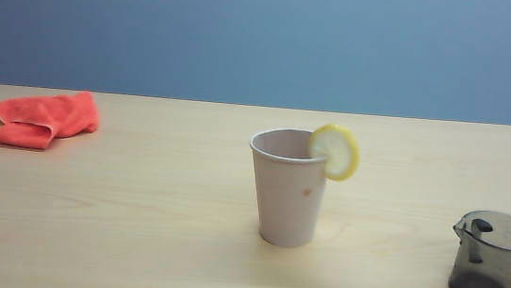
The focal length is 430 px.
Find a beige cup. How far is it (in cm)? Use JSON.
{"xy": [290, 177], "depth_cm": 35.5}
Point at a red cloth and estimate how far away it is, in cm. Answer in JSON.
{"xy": [32, 119], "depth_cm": 58.4}
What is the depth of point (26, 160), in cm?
52.1
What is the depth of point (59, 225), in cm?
40.6
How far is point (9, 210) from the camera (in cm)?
42.3
